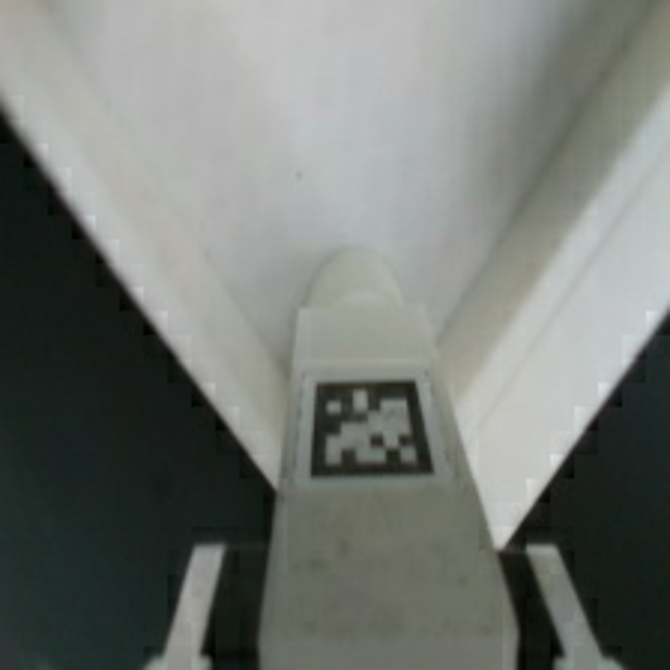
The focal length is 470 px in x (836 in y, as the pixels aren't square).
What's the distance to the spot at (503, 429) from the camera position? Use metres.

I'd estimate 0.126 meters.

What's the distance to the spot at (91, 279) from the camera position? Use metres.

I'd estimate 0.142 meters.

What's the distance to the spot at (575, 88) from the camera position? Use metres.

I'd estimate 0.135 meters.

What's the distance to the spot at (306, 103) from the camera position? Use metres.

I'd estimate 0.133 meters.

What's the distance to the spot at (444, 109) from the camera position? Use metres.

I'd estimate 0.135 meters.

What's the distance to the spot at (240, 136) from the camera position? Use metres.

I'd estimate 0.134 meters.

Please estimate how far the spot at (503, 429) lies from the spot at (306, 103). Use metres.

It's about 0.074 meters.

Camera distance of the spot at (28, 602)? Use metres.

Close to 0.164 meters.

